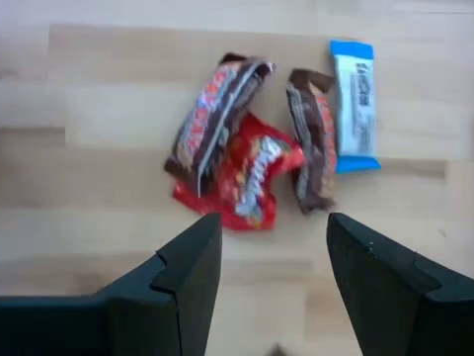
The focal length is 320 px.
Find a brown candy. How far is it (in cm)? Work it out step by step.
Pixel: (310, 83)
Opposite edges: (310, 70), (314, 209)
Size in the image = √((314 - 310)² + (209 - 70)²) = 139 px
True size ≈ 9.3 cm
Distance = focal length · true size / size in the image = 320 · 9.3 / 139 = 21.4 cm
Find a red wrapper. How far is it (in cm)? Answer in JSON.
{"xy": [265, 153], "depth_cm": 21.1}
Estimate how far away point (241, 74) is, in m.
0.20
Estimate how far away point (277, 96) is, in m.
0.23
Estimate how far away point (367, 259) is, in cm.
7.7
